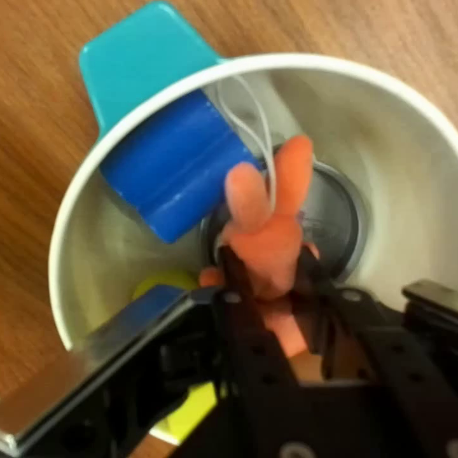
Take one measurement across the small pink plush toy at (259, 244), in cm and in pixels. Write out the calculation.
True size ≈ 2.7 cm
Edges: (224, 243), (301, 246)
Size in pixels = √((301 - 224)² + (246 - 243)²) = 77 px
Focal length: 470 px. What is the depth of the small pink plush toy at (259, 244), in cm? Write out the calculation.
Distance from the camera = focal length × true size / size in pixels = 470 × 2.7 / 77 = 16.5 cm
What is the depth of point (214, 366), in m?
0.123
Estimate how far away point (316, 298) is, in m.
0.138
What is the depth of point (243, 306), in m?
0.123
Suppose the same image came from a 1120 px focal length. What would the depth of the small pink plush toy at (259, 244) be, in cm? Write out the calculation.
Distance from the camera = focal length × true size / size in pixels = 1120 × 2.7 / 77 = 39.3 cm
